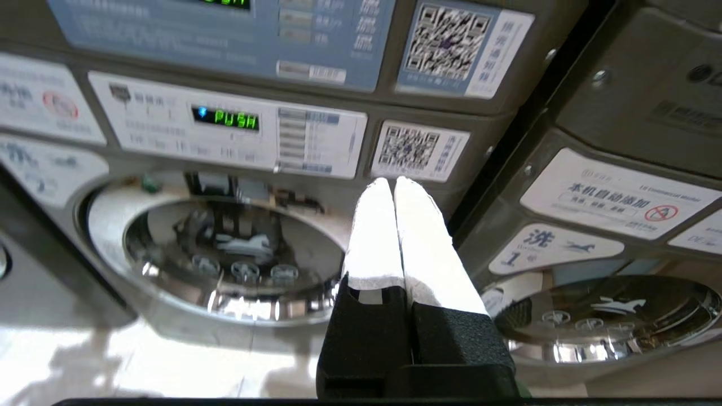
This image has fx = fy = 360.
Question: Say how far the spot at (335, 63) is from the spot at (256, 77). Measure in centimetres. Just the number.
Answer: 7.8

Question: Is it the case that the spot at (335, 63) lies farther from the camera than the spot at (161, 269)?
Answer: no

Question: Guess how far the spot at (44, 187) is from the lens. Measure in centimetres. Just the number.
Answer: 53.3

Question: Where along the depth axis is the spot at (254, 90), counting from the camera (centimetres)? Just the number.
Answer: 36.8

